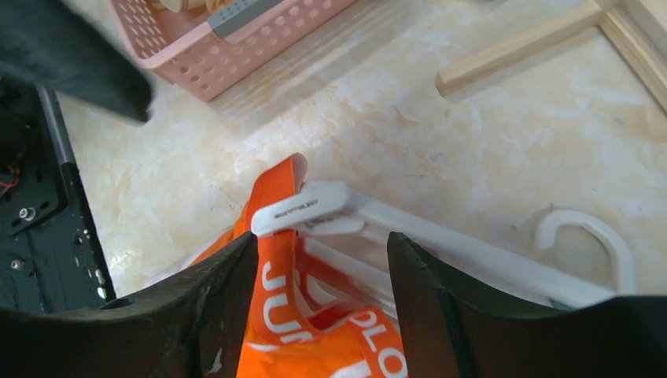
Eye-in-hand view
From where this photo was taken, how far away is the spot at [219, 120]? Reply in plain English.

Roughly 32.6 centimeters from the viewpoint.

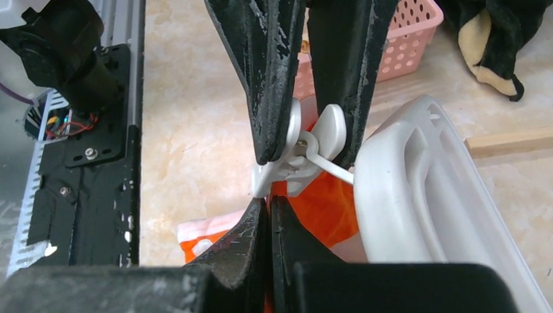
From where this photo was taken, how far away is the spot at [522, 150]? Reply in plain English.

Roughly 33.8 centimeters from the viewpoint.

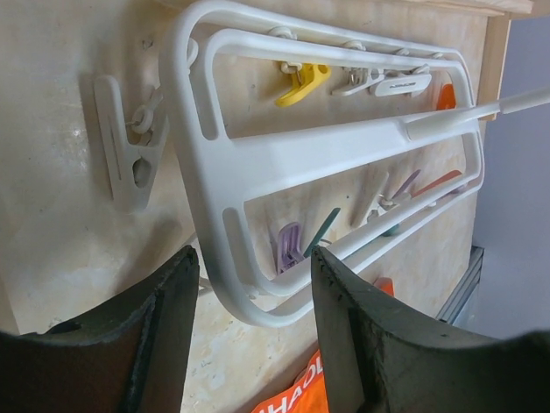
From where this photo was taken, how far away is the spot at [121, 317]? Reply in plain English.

Roughly 7.8 centimeters from the viewpoint.

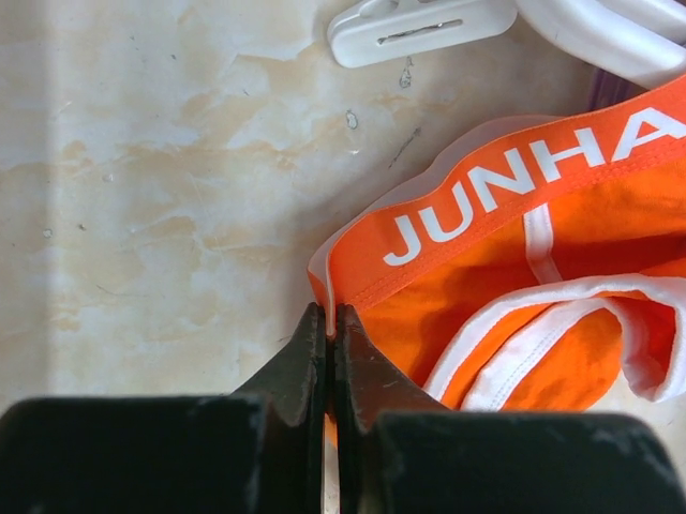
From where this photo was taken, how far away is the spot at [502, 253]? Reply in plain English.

Roughly 16.3 centimeters from the viewpoint.

